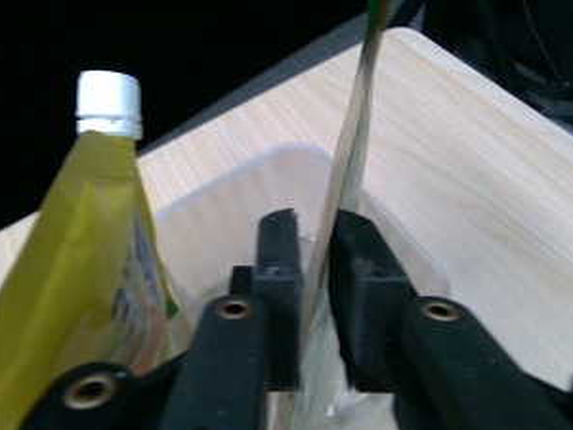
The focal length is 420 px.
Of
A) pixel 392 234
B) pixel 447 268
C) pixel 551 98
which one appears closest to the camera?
pixel 392 234

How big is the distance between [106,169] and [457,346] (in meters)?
0.103

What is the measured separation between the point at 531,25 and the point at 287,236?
1334mm

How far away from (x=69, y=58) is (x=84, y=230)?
801 millimetres

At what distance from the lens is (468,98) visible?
14.81 inches

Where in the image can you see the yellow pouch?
[90, 260]

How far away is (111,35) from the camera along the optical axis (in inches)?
31.08

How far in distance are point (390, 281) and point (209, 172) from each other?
309 mm

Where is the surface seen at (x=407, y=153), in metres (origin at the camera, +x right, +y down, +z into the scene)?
(0.102, -0.051, 0.352)

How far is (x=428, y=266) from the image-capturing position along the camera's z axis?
20.5cm

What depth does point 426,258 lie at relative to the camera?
204mm

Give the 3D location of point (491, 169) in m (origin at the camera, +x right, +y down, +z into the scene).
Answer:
(0.162, -0.036, 0.334)

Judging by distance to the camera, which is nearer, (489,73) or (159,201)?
(159,201)

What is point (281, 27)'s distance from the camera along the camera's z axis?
1.037 meters

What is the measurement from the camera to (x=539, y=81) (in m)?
1.244

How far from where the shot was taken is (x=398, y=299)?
76 mm

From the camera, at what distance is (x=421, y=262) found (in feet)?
0.685

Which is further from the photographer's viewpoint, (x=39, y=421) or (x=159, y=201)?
(x=159, y=201)
